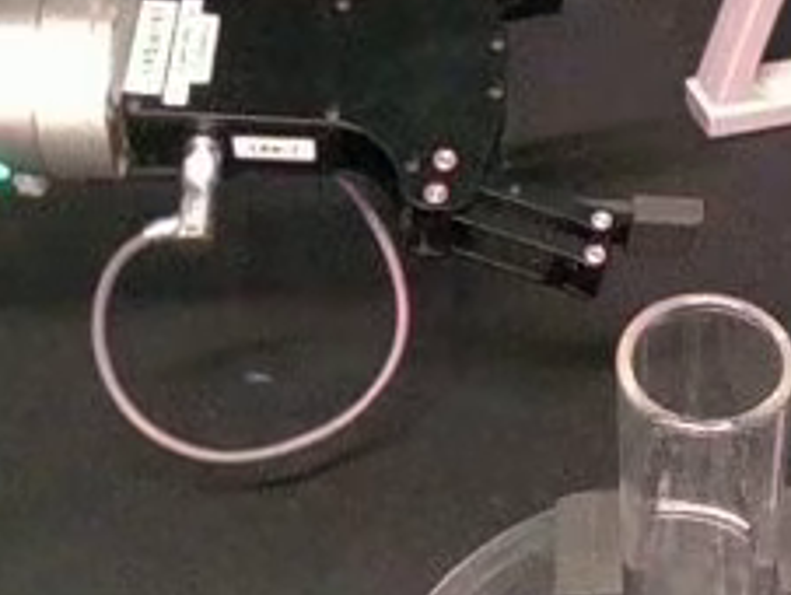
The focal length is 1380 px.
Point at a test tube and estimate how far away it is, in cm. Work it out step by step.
Position in the image: (705, 365)
Edge pixels: (624, 554), (775, 554)
Size in pixels = 775 - 624 = 151 px
Physical size: about 1.6 cm
Depth = focal length * physical size / size in pixels = 1380 * 1.6 / 151 = 14.6 cm
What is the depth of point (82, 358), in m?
0.427
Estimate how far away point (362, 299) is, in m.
0.451
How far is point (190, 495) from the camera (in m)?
0.389
